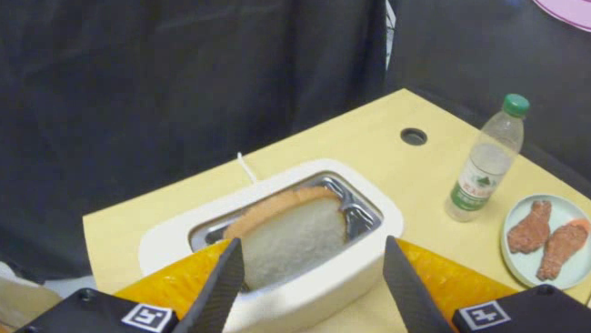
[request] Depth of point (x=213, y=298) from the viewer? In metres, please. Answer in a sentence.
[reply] From the lens, point (x=213, y=298) is about 0.103 m away.
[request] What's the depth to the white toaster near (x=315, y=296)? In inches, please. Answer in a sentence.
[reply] In this image, the depth of the white toaster near (x=315, y=296) is roughly 7.4 in.
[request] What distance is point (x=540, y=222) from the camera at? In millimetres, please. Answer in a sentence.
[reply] In this image, the depth of point (x=540, y=222) is roughly 341 mm.
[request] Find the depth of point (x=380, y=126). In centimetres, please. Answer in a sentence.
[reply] In this image, the depth of point (x=380, y=126) is roughly 57.6 cm.
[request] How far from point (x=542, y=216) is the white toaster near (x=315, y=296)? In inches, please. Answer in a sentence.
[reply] From the white toaster near (x=315, y=296) to point (x=542, y=216) it is 16.0 in.
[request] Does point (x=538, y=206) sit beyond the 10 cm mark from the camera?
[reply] yes
